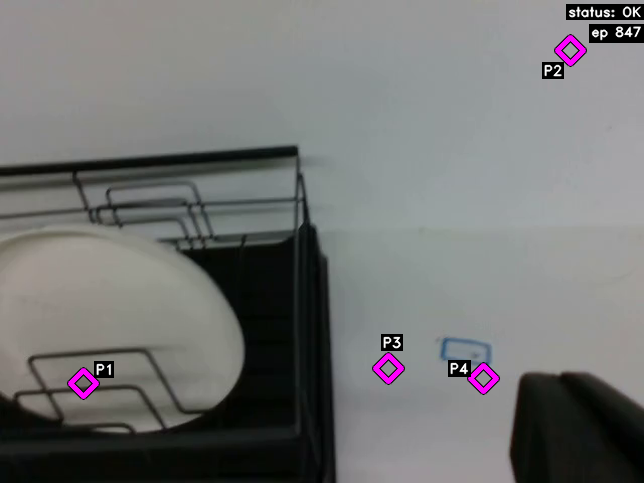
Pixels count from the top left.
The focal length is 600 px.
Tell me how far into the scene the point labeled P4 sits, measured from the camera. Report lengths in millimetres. 465 mm
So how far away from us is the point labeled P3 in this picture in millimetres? 477 mm
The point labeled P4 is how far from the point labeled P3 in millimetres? 72 mm
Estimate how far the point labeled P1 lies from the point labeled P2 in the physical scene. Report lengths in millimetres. 404 mm
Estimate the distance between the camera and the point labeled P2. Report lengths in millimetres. 441 mm
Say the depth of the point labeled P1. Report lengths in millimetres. 378 mm
